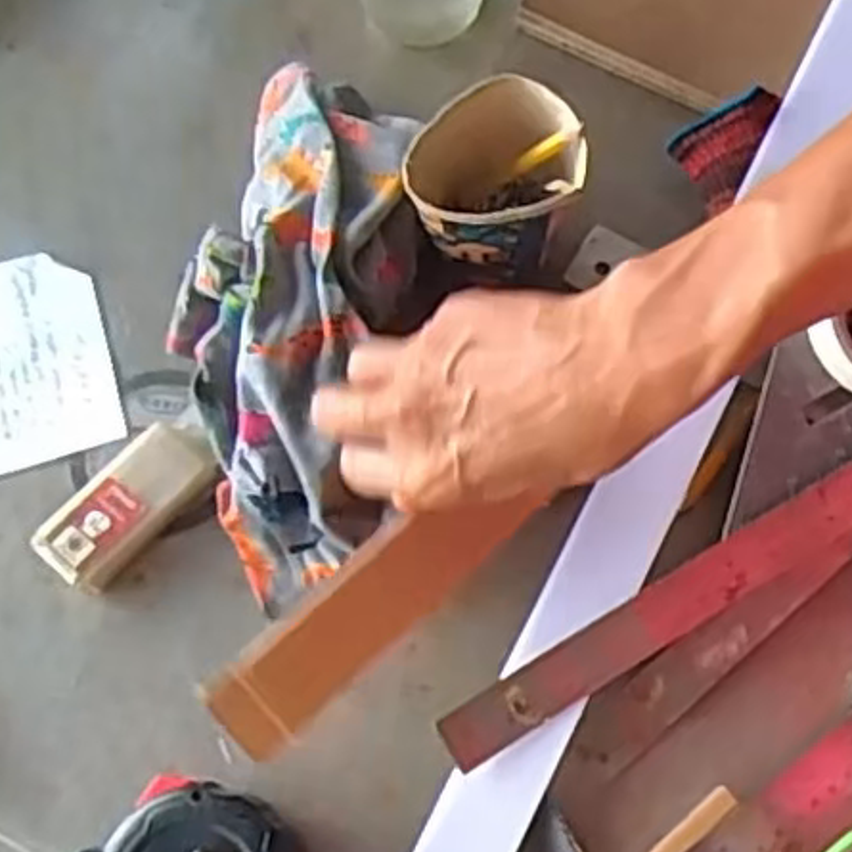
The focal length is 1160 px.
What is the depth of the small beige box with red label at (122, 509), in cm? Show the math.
Endpoints: (57, 575), (203, 436)
Physical span ≈ 9.3 cm
Apparent span = √((203 − 57)² + (575 − 436)²) = 202 px
Depth = focal length × physical span / apparent span = 1160 × 9.3 / 202 = 53.4 cm
